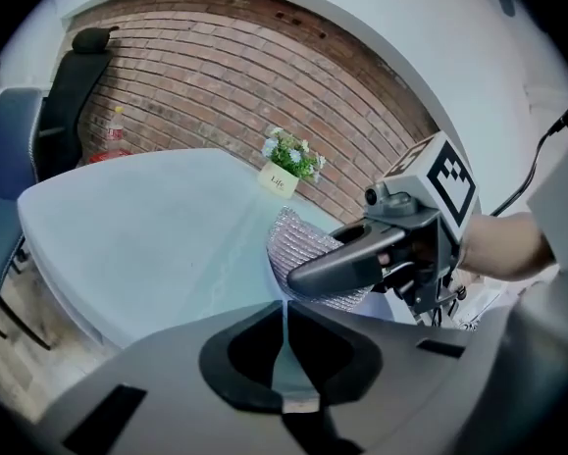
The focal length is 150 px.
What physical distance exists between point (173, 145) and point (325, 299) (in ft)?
2.501

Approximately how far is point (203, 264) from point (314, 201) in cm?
56.6

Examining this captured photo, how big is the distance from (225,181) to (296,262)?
0.859 ft

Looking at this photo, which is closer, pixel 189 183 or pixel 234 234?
pixel 234 234

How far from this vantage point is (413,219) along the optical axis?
3.52 inches

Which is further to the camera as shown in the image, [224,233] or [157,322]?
[224,233]

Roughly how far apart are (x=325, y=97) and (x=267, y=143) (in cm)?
33.3

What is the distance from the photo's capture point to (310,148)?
0.531 m

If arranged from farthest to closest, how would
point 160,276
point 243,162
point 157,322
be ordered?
1. point 243,162
2. point 160,276
3. point 157,322

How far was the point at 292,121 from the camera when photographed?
0.482m

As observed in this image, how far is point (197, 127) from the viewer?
478mm

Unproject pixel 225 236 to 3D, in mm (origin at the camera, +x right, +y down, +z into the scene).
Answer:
(-74, 12, 177)

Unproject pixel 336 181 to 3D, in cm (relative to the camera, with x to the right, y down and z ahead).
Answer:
(22.3, -19.3, 59.3)

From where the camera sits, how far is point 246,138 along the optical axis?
20.09 inches

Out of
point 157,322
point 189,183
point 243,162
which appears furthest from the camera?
point 243,162

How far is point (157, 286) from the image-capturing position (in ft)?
0.289

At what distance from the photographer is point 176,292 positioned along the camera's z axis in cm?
9.5

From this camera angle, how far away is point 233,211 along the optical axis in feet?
0.771

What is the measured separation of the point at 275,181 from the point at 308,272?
1.126 ft

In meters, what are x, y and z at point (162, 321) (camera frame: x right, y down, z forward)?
(-0.083, 0.064, 0.073)

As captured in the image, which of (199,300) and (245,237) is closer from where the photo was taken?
(199,300)

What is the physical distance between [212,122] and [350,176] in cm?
60.0

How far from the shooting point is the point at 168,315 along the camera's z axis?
79 millimetres
